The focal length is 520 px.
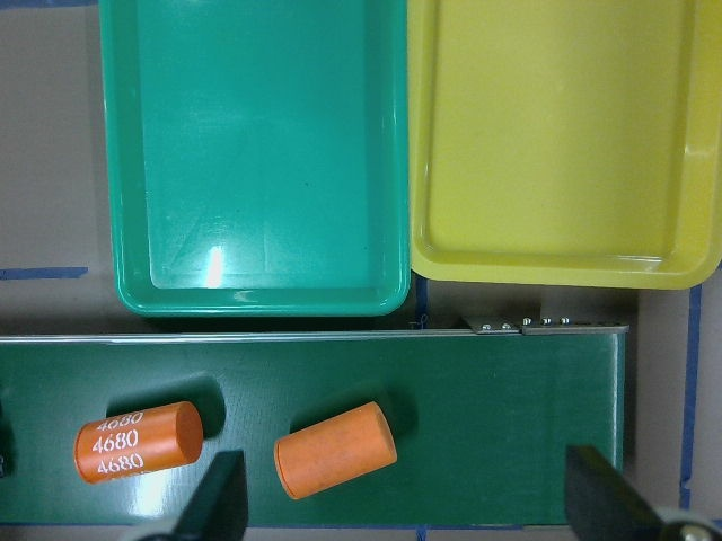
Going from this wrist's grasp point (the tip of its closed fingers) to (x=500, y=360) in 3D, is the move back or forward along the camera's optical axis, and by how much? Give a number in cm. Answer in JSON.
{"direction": "forward", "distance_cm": 23.6}

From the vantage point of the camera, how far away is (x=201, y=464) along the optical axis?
0.419 metres

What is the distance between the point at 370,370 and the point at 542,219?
0.647 feet

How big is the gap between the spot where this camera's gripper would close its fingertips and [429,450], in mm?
262

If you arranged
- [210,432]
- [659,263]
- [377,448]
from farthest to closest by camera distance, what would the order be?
[659,263] > [210,432] > [377,448]

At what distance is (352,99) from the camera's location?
44.4 cm

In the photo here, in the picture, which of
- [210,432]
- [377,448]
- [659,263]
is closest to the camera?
[377,448]

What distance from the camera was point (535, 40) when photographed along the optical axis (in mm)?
437

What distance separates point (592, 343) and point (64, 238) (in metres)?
0.455

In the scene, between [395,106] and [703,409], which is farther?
[703,409]

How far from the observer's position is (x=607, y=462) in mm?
132

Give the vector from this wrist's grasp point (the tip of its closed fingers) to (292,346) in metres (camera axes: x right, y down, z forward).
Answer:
(-0.066, 0.001, 0.243)

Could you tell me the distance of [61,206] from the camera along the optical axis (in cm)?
46.8

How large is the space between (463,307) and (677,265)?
0.584ft

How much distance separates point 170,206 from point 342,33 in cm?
20.9

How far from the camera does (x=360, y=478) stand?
41.1cm

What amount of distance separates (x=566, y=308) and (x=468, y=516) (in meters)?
0.193

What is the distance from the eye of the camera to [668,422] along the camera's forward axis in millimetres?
466

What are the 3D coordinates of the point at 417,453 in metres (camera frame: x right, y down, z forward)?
(0.042, 0.142, 0.407)

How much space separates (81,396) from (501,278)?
13.76 inches

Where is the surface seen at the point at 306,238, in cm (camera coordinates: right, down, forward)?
(-5.0, -2.8, 45.8)

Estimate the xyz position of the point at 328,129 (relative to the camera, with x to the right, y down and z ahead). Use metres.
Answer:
(-0.029, -0.121, 0.448)

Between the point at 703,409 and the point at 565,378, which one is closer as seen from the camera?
the point at 565,378

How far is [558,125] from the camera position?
0.443 metres

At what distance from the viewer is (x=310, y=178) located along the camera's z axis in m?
0.453

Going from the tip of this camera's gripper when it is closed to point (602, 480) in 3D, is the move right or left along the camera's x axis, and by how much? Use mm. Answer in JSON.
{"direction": "right", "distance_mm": 45}
